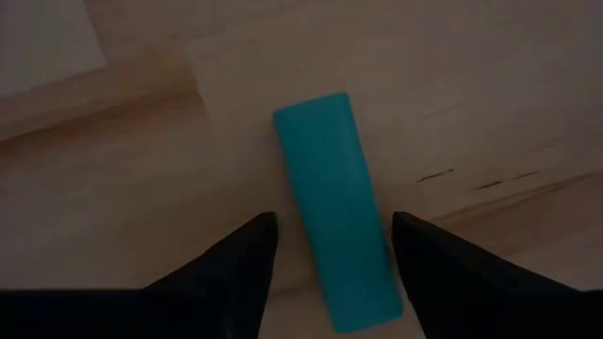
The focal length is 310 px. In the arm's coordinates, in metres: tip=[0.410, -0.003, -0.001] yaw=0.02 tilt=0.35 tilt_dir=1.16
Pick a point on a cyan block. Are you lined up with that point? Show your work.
Cyan block: pixel (335, 207)
Spot straight below the gripper: (331, 225)
Gap right in the picture ≈ -0.003 m
Gap up in the picture ≈ 0.009 m
Picture right, in the arm's axes = (cos(yaw), sin(yaw)) = (cos(0.02), sin(0.02)) = (1.000, 0.020)
Picture up, in the arm's axes = (-sin(yaw), cos(yaw)) = (-0.020, 1.000)
Move = gap right × picture right + gap up × picture up = -0.003 × (1.000, 0.020) + 0.009 × (-0.020, 1.000) = (-0.003, 0.009) m
New position = tip + move = (0.410, -0.003) + (-0.003, 0.009) = (0.407, 0.006) m
Length of the move = √((-0.003)² + 0.009²) = 0.009 m
Lined up (within 0.02 m)? 0.009 < 0.02, so yes
